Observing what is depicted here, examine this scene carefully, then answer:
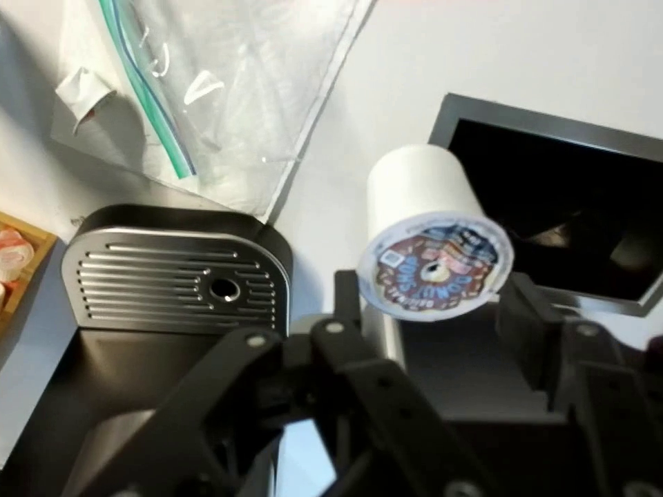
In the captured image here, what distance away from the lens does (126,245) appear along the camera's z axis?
42.4cm

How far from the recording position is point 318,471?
749mm

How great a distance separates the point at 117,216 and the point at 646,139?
0.440 m

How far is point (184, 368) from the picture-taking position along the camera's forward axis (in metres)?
0.462

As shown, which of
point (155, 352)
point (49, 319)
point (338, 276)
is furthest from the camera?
point (49, 319)

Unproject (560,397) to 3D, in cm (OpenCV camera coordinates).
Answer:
(5.1, 3.3, 11.3)

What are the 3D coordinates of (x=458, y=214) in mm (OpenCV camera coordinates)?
(36, -10, 144)

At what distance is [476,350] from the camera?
1.545 ft

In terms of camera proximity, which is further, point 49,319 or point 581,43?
point 49,319

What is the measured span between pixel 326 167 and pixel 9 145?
10.08 inches

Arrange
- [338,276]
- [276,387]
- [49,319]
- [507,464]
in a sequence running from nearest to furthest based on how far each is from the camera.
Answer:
[507,464] → [276,387] → [338,276] → [49,319]

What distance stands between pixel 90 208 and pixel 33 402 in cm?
32.8

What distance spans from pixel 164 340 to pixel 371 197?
0.372m

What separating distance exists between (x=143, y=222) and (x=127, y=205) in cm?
3.2

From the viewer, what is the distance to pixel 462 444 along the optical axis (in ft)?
0.253

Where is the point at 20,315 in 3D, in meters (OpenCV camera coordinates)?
(-0.292, 0.063, 0.478)

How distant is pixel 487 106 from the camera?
0.390m

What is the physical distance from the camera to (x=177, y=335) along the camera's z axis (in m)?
0.492

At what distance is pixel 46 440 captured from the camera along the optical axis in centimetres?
39.6

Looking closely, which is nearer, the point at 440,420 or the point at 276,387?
the point at 440,420

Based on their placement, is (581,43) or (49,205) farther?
(49,205)

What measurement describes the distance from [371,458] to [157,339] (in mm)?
441

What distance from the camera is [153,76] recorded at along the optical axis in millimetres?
344
